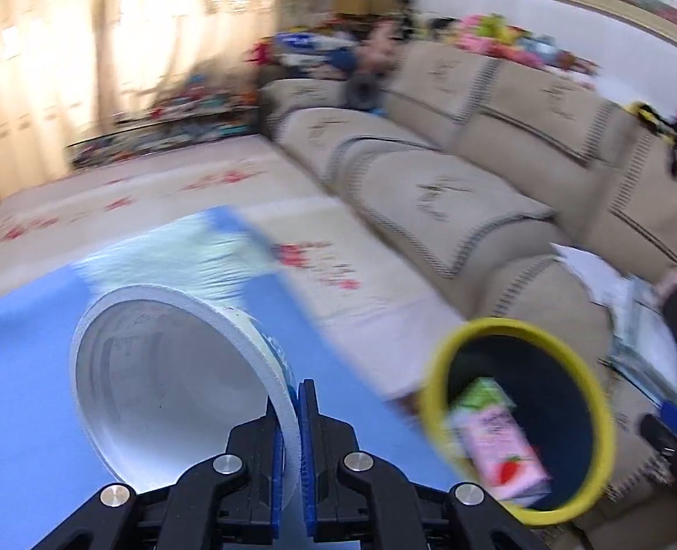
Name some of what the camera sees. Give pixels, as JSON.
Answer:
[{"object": "yellow-rimmed dark bin", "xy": [522, 416]}, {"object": "white plastic cup", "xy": [172, 383]}]

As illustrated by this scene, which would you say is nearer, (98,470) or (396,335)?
(98,470)

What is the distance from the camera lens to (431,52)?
5.462ft

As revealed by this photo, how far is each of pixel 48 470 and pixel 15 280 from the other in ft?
4.481

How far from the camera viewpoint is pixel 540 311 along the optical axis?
0.789 meters

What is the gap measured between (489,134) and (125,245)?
1.588 metres

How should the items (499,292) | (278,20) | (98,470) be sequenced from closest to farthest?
(98,470)
(499,292)
(278,20)

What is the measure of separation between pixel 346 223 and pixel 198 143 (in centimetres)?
131.7

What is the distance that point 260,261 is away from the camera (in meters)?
0.325

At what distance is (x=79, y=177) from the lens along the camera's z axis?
5.676 feet

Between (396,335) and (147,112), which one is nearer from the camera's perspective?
(396,335)

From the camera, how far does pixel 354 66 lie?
6.420 feet

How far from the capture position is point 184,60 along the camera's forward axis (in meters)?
2.081

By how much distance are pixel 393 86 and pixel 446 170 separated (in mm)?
967

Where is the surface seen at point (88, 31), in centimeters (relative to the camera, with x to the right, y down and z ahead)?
(-158.4, -175.1, 154.9)

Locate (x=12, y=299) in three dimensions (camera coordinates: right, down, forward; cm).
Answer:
(-28.6, 1.4, 21.7)

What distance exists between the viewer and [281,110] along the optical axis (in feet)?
6.176

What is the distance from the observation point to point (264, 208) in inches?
58.36
